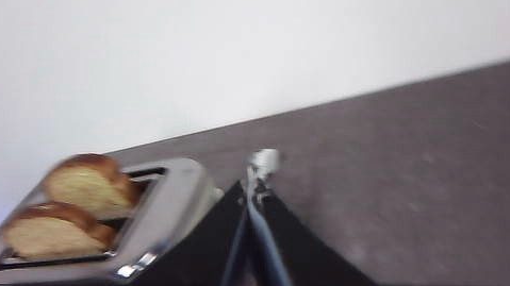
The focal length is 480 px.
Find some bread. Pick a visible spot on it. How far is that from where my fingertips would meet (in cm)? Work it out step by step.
Where the fingertips would meet: pixel (249, 192), depth ≈ 13.4 cm
Bread: pixel (51, 229), depth ≈ 42.9 cm
Forward = object depth − fingertip depth = 42.9 − 13.4 = 29.5 cm
Right of the fingertips ≈ -17.6 cm
Down from the fingertips ≈ 9.0 cm
Total distance = √(forward² + right² + down²) = √(29.5² + (-17.6)² + 9.0²) = 35.5 cm
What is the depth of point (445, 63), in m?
0.753
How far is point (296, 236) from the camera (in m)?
0.096
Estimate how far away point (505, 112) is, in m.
0.623
